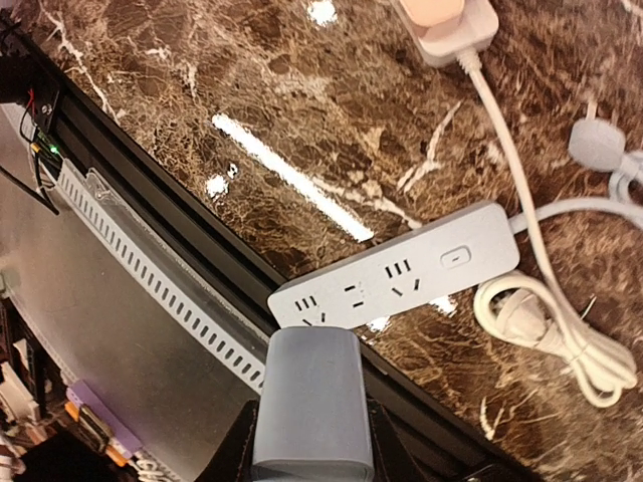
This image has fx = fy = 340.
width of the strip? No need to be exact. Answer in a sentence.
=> In reality, the strip is 5 cm wide.
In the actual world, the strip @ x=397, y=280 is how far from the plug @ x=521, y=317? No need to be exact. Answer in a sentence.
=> The estimated distance from the plug to the strip is 8 cm.
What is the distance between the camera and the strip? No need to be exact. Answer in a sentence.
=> Measured from the camera, the strip is 21 cm away.
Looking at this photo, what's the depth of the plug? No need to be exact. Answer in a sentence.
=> From the viewpoint of this photo, the plug is 17 cm away.
